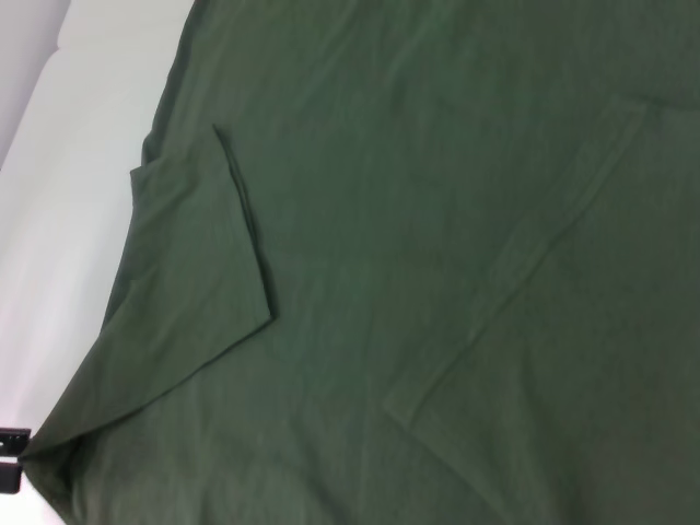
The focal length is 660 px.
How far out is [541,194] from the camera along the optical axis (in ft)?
1.017

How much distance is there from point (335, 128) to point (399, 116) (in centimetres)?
5.1

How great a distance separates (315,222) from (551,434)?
7.61 inches

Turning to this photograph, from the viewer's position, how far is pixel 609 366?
0.266m

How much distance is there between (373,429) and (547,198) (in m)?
0.139

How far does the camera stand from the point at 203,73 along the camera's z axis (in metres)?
0.548

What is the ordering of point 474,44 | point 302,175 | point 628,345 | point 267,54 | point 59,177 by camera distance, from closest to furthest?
point 628,345, point 474,44, point 302,175, point 267,54, point 59,177

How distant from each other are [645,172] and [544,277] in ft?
0.199

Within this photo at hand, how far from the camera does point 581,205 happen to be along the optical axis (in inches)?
11.65

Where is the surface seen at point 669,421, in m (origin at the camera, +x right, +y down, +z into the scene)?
(0.115, 0.058, 0.246)

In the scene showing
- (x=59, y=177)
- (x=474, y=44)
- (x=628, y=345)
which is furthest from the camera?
(x=59, y=177)

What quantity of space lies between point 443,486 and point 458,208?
13.5cm

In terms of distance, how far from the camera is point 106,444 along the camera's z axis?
1.526ft

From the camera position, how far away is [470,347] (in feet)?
1.009

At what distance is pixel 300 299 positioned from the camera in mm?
390

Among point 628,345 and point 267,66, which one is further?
point 267,66

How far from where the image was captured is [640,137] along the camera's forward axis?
28.9cm

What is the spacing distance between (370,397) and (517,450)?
84 mm

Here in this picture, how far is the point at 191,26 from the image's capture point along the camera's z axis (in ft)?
1.928

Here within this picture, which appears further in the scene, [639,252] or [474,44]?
[474,44]

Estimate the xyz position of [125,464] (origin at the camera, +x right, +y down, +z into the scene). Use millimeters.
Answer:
(-154, 133, 444)

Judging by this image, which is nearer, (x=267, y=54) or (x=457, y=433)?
(x=457, y=433)

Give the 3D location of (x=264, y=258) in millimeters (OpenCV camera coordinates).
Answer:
(-59, -4, 424)
